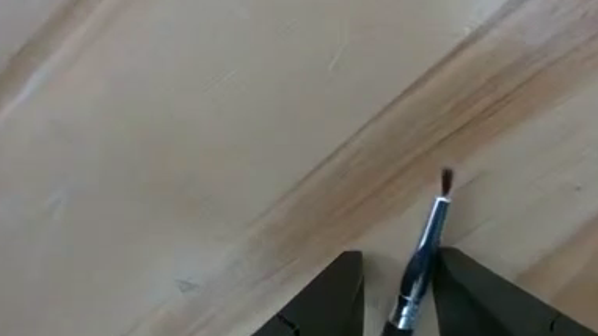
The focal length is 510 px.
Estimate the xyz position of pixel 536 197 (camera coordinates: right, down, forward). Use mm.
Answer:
(46, 6, 94)

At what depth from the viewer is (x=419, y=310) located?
105 mm

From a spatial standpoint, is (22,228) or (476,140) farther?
(22,228)

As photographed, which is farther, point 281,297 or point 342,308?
point 281,297

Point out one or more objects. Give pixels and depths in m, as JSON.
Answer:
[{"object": "thin dark brush", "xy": [412, 294], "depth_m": 0.103}]

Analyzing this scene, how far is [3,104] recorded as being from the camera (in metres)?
0.108

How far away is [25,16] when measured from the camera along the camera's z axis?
10.2 cm

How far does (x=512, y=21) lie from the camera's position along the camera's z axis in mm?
86

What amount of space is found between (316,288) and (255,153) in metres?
0.031

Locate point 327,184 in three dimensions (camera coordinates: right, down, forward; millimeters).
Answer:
(6, 3, 101)

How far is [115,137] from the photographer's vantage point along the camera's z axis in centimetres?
10.6

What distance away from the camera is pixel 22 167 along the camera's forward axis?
0.367 feet

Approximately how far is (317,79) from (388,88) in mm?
13

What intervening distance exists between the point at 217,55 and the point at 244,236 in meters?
0.037

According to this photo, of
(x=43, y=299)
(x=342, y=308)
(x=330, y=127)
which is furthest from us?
(x=43, y=299)

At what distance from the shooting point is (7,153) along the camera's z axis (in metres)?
0.111

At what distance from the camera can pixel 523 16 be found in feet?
0.281
